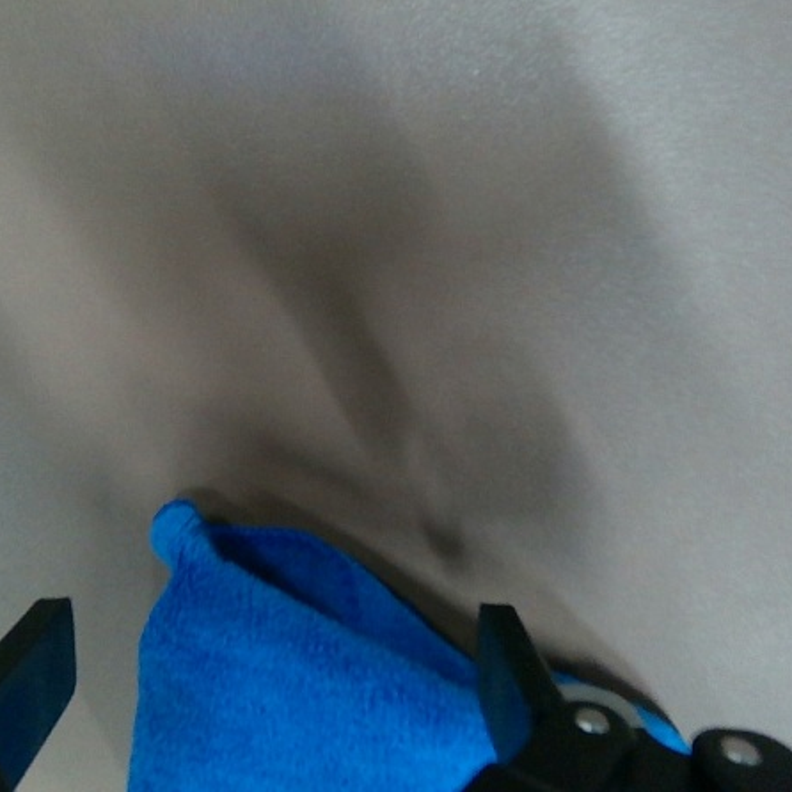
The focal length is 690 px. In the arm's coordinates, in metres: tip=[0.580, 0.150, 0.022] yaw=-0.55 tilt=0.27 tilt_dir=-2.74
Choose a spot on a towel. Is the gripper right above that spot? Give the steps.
Towel: at (288, 686)
Where the gripper would land: (282, 618)
Error right in the picture ~ 0.002 m
Error up in the picture ~ -0.011 m
Picture right, in the arm's axes = (cos(yaw), sin(yaw)) = (cos(-0.55), sin(-0.55)) = (0.853, -0.523)
Picture up, in the arm's axes = (-sin(yaw), cos(yaw)) = (0.523, 0.853)
Move = error right * picture right + error up * picture up = 0.002 * (0.853, -0.523) + (-0.011) * (0.523, 0.853) = (-0.004, -0.010) m
New position = tip + move = (0.580, 0.150) + (-0.004, -0.010) = (0.576, 0.140) m
Length of the move = sqrt((-0.004)**2 + (-0.010)**2) = 0.011 m
Lined up (within 0.02 m)? 0.011 < 0.02, so yes
